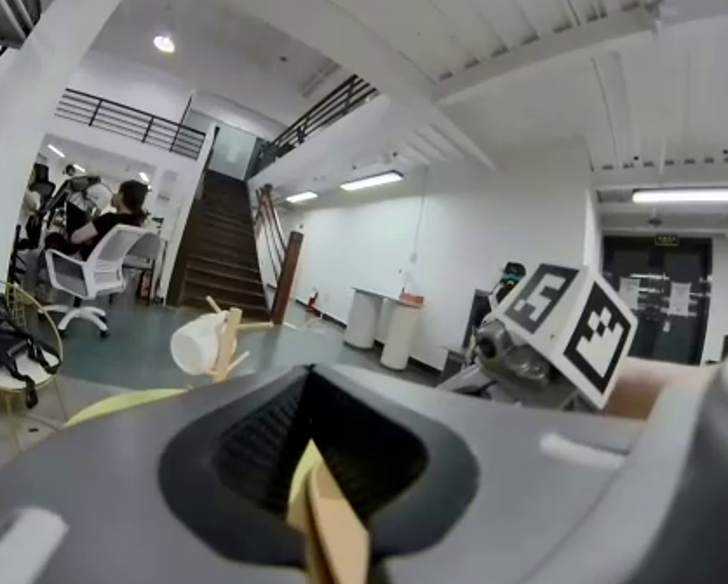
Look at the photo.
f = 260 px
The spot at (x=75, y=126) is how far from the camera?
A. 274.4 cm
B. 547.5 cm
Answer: A.
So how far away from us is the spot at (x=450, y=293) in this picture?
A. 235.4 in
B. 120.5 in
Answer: B.
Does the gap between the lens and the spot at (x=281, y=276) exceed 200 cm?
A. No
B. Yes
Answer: B.
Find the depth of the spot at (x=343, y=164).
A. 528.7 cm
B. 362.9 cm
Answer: B.
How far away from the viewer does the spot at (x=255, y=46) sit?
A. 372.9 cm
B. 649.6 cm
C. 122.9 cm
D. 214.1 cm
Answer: A.
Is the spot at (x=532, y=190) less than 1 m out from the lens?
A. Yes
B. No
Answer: B.
